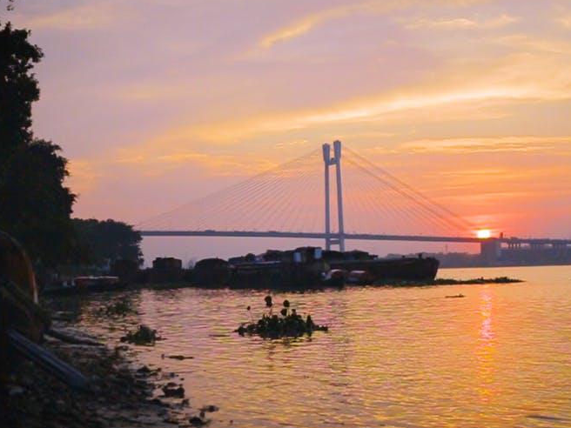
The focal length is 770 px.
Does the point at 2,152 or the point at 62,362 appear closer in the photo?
the point at 62,362

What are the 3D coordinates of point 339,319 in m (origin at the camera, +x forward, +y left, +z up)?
(44.19, -3.14, -6.11)

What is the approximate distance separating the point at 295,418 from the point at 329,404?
197 centimetres

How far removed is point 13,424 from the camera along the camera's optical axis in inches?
490

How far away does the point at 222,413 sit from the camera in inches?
659

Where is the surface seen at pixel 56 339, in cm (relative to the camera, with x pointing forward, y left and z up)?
(2674, 797, -437)

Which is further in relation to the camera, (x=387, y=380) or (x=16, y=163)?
(x=16, y=163)

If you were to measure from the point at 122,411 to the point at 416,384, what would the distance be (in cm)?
917

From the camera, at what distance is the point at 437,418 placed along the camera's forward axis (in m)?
16.5

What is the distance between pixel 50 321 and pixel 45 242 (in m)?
30.9

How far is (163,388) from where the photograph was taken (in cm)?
1859

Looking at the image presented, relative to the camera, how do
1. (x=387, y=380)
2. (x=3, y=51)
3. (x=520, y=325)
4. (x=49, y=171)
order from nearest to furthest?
(x=387, y=380)
(x=3, y=51)
(x=520, y=325)
(x=49, y=171)

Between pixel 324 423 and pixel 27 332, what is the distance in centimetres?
635

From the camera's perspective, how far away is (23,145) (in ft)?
157

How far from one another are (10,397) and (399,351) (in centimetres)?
1762

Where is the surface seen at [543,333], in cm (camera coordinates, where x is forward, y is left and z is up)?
(3622, -1226, -569)

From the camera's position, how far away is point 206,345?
30.3 metres

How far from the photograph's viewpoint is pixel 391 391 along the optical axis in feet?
65.3

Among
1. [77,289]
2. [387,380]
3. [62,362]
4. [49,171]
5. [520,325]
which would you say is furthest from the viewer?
[77,289]

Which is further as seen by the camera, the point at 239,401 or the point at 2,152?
the point at 2,152

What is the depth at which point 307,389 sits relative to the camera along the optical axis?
19984 millimetres

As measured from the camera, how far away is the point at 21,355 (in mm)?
14832

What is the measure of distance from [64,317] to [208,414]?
28.8 m
